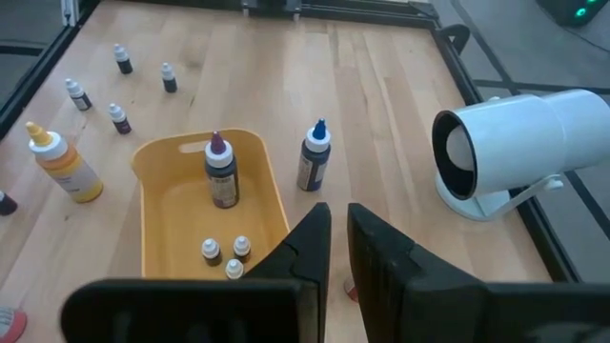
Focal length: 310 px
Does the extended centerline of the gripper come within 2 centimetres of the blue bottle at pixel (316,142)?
no
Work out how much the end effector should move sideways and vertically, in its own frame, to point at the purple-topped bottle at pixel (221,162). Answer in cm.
left 9.5 centimetres, down 4.9 centimetres
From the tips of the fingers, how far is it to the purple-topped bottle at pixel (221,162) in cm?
23.1 centimetres
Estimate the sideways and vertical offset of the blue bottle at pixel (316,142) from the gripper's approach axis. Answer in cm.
right 0.4 centimetres, down 3.7 centimetres
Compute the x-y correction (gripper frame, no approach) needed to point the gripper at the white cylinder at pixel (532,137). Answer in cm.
right 22.3 centimetres, down 2.4 centimetres
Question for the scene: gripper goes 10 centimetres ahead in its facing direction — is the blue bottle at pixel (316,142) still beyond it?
yes
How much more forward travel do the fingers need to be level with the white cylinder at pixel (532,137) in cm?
21.1 centimetres
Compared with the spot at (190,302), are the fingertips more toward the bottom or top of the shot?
top
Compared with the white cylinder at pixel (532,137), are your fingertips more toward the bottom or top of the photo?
bottom
